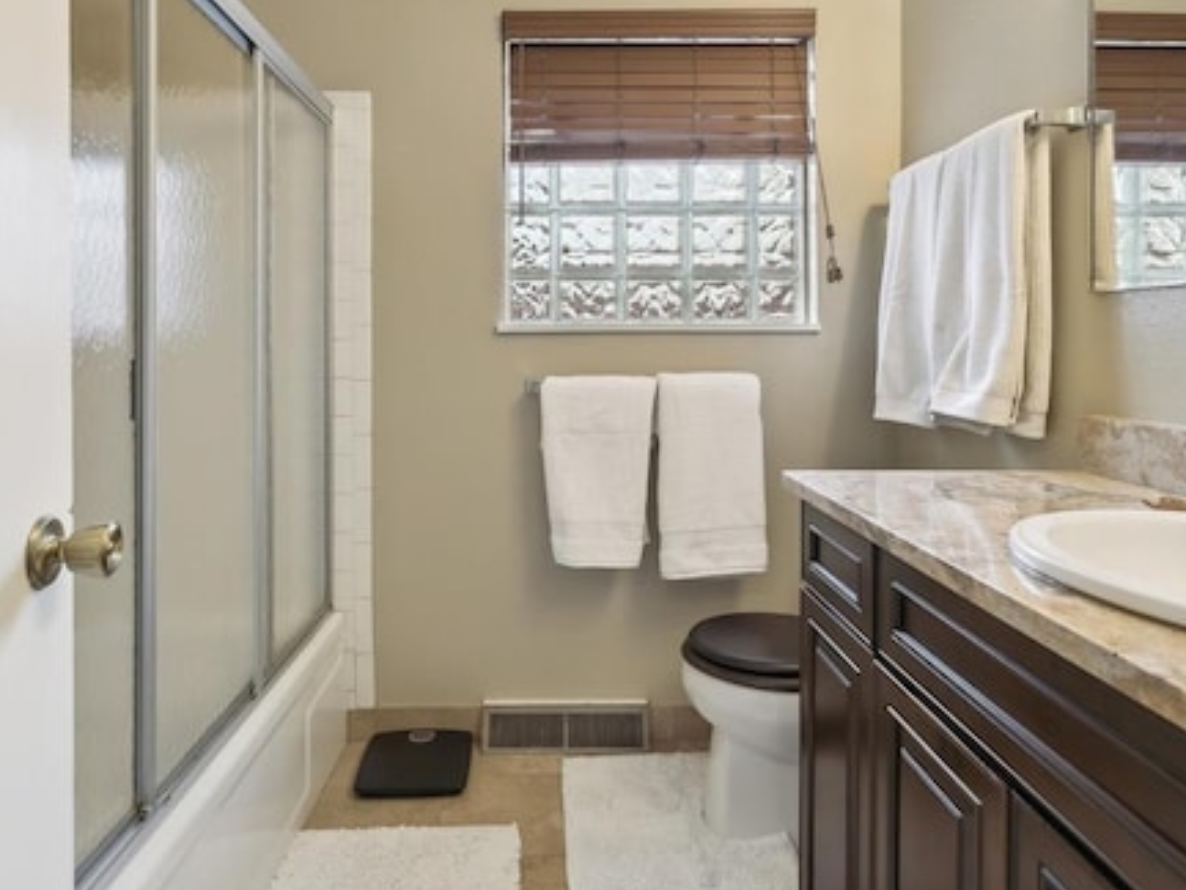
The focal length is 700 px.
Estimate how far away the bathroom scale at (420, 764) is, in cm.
179.8
